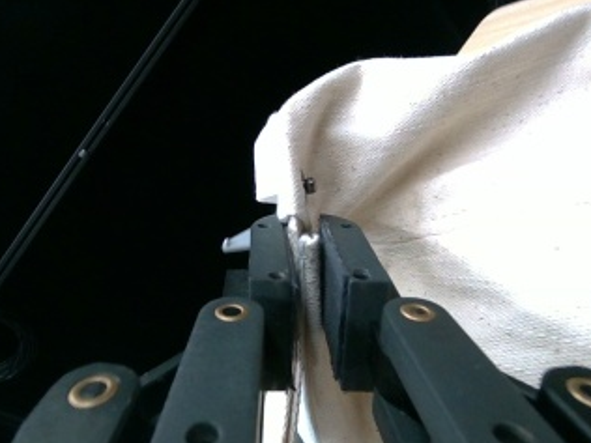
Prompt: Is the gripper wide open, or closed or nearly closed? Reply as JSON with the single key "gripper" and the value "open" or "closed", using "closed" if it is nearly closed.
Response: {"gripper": "closed"}

Prompt: From the camera, how far is the point at [72, 243]? I need it in inches.
Response: 43.5

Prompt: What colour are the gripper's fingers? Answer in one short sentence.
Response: The gripper's fingers are black or very dark grey.

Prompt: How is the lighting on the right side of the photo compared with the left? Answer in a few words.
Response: Bright right, very dark left

